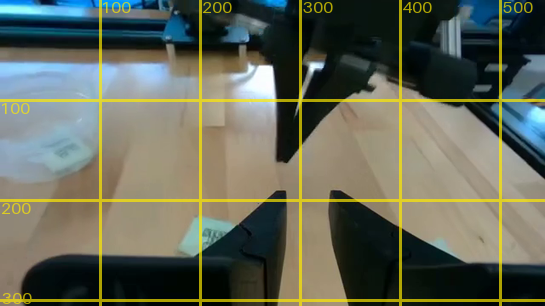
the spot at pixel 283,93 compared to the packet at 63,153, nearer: spot at pixel 283,93
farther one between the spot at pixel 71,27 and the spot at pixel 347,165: spot at pixel 71,27
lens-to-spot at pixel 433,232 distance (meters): 0.236
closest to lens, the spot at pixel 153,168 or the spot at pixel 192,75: spot at pixel 153,168
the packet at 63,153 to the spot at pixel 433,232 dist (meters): 0.321
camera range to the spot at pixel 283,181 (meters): 0.263
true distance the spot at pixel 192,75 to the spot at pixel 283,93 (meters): 0.257
